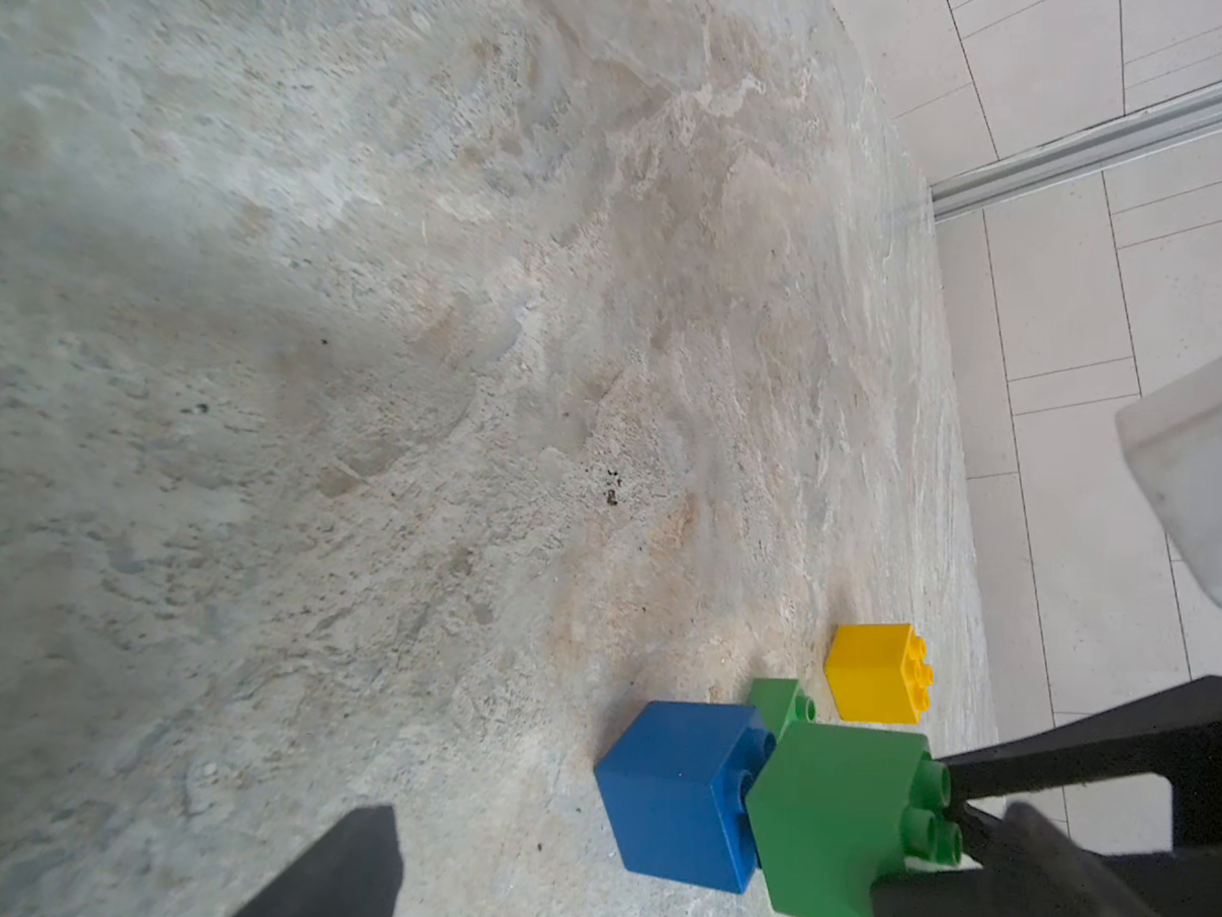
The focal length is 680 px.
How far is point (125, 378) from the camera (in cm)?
10.6
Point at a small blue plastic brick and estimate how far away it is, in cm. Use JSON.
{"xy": [682, 763], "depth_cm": 17.3}
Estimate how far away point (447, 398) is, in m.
0.157
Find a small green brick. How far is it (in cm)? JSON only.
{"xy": [851, 794], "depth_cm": 16.3}
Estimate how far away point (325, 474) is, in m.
0.130
